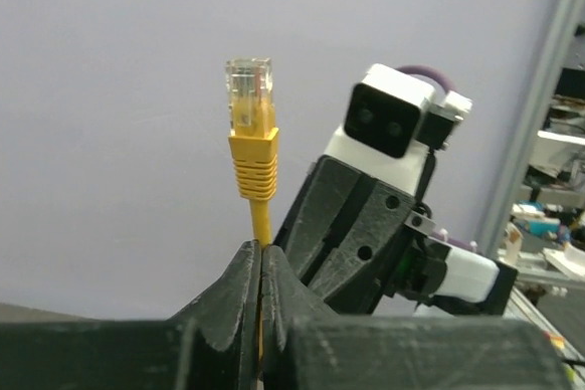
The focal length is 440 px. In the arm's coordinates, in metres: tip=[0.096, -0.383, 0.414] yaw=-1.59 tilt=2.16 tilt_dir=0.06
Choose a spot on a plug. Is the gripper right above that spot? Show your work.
Plug: pixel (249, 84)
Going straight down, the gripper lands at: (260, 254)
Offset right in the image ≈ -0.009 m
Offset up in the image ≈ -0.013 m (measured parallel to the ground, though from here the point appears above the landing spot)
Image right, in the arm's axes = (cos(yaw), sin(yaw)) = (cos(-1.59), sin(-1.59)) = (-0.019, -1.000)
Image up, in the arm's axes = (-sin(yaw), cos(yaw)) = (1.000, -0.019)
Move = offset right × image right + offset up × image up = -0.009 × (-0.019, -1.000) + (-0.013) × (1.000, -0.019) = (-0.013, 0.009) m
Target = tip + move = (0.096, -0.383) + (-0.013, 0.009) = (0.083, -0.374) m
Distance to move = √((-0.013)² + 0.009²) = 0.016 m
Lined up (within 0.02 m)? 0.016 < 0.02, so yes
